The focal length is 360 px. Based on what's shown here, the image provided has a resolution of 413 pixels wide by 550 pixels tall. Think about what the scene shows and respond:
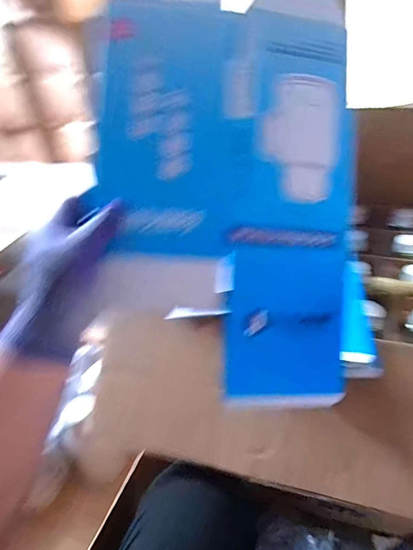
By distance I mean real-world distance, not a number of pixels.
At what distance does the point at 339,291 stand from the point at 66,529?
2.836 feet

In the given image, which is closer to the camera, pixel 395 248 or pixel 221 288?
pixel 221 288

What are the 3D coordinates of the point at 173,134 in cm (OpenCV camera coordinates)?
(-3.2, -13.8, 37.5)

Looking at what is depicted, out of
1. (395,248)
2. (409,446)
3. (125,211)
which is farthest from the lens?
(395,248)

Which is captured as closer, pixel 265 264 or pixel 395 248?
pixel 265 264

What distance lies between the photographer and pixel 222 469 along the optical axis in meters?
0.501

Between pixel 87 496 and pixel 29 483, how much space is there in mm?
716

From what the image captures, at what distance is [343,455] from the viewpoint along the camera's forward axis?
0.461 m

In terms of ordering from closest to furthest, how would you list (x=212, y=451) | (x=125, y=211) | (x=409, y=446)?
(x=125, y=211) < (x=409, y=446) < (x=212, y=451)

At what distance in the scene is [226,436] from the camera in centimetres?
51.4

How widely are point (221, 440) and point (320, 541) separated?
1.601ft

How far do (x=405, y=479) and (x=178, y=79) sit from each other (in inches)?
21.55

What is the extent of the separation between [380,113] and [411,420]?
56.5 cm

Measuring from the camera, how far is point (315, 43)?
39.5 cm

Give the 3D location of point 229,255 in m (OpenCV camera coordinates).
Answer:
(0.024, -0.018, 0.366)

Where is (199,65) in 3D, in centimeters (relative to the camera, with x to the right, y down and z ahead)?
(-0.6, -20.5, 37.7)

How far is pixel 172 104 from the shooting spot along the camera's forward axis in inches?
14.78

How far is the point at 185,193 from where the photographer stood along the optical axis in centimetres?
37.2

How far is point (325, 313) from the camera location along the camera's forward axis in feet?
1.230

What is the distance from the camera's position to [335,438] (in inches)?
18.55

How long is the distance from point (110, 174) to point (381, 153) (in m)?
0.596

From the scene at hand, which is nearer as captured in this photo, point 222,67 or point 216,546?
point 222,67

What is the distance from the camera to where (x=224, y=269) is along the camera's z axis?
1.201 feet
